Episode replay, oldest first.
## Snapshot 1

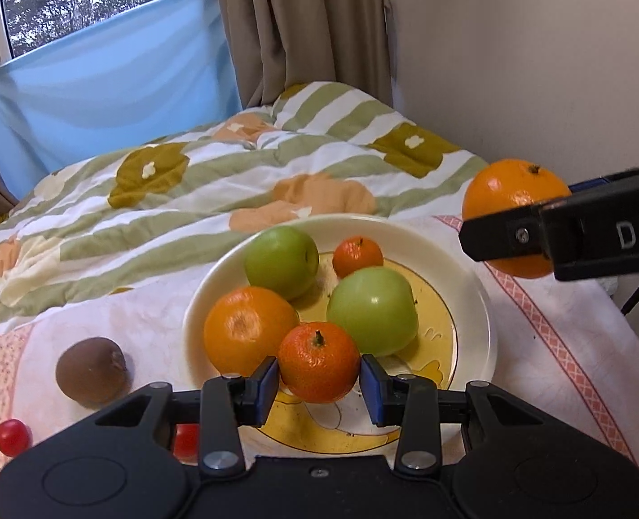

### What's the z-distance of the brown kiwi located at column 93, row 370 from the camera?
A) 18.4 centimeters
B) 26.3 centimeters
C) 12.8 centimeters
A

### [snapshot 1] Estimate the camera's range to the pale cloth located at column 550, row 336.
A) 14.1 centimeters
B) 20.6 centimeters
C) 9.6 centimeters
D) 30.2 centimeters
B

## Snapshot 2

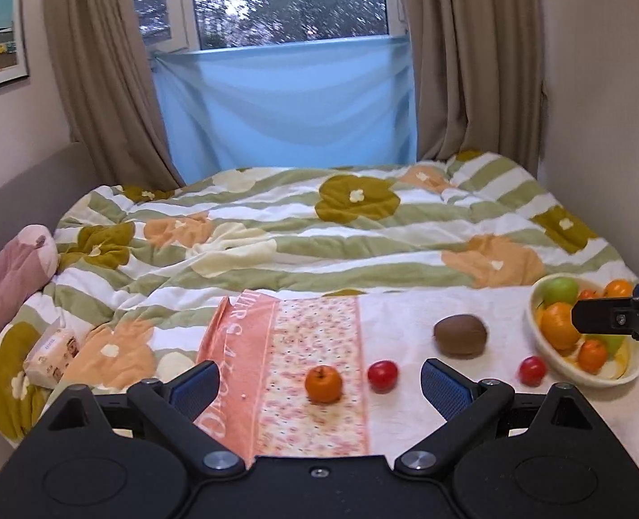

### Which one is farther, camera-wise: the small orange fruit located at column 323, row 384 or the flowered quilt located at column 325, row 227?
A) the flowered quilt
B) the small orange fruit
A

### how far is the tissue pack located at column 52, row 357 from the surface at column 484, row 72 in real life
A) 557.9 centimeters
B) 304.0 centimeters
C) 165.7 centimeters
C

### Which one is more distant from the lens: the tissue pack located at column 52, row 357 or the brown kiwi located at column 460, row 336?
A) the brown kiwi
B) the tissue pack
B

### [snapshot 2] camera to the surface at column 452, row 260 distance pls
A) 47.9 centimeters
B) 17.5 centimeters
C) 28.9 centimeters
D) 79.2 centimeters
D

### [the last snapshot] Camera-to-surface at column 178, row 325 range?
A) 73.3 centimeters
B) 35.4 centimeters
A

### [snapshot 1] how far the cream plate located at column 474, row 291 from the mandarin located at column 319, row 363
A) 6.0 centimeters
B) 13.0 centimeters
B

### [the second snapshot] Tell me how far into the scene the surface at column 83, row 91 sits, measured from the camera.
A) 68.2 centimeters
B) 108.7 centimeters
B

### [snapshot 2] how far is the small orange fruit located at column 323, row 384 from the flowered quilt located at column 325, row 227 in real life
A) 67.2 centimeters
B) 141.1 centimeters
A

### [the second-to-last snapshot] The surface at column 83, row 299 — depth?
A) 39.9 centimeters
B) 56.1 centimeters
B

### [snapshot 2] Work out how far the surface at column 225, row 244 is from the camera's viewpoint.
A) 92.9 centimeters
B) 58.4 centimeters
A

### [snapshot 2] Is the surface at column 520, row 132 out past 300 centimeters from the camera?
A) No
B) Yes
A

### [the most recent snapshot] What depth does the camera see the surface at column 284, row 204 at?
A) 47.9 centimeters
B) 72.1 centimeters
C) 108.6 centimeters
C

